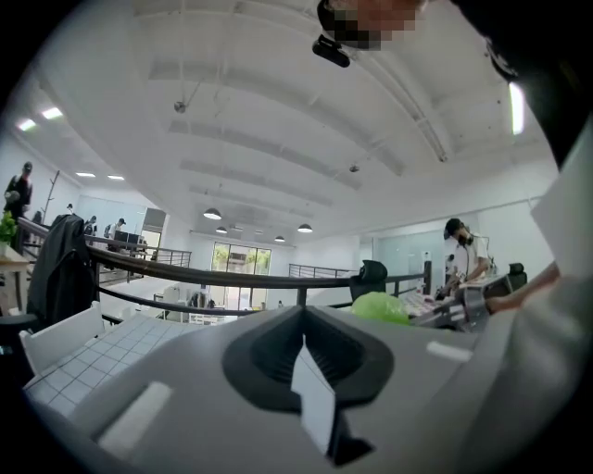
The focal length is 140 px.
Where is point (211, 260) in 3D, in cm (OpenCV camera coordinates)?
(-348.4, 94.5, 503.5)

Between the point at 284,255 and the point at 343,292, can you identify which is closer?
the point at 343,292

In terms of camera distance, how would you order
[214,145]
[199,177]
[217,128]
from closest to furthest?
[217,128] → [214,145] → [199,177]

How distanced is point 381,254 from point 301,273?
3264mm

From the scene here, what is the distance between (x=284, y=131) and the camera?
2403 millimetres

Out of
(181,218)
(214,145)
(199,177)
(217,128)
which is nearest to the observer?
(217,128)

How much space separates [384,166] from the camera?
295.6cm

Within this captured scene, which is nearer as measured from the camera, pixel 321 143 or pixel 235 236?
pixel 321 143

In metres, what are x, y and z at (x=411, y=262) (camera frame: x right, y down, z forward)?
(3.861, 0.869, 3.974)

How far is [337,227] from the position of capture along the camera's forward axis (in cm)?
479.4

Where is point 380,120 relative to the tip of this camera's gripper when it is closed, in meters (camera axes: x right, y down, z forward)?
(1.428, -2.108, 1.714)

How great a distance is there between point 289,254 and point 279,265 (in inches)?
27.74

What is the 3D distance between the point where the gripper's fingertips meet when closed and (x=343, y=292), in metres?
2.76

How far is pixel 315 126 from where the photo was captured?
2225 mm

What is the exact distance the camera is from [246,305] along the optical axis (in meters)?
5.41

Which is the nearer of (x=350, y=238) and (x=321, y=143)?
(x=321, y=143)

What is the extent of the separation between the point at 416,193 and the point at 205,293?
7.92 metres

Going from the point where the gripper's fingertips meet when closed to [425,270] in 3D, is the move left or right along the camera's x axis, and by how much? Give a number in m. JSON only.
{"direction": "right", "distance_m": 2.653}

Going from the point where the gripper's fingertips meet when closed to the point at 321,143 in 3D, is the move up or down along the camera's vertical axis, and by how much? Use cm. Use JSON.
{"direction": "up", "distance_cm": 206.4}

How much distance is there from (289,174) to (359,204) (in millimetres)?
2374

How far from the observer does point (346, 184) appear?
12.920ft

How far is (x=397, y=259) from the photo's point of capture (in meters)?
4.39

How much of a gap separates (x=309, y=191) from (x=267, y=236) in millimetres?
2780

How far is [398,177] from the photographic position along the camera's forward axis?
123.97 inches

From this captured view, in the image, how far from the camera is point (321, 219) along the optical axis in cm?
554.3

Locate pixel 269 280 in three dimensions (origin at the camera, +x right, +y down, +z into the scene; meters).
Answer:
(-0.176, 0.262, 0.799)

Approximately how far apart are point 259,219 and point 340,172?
379.5 cm
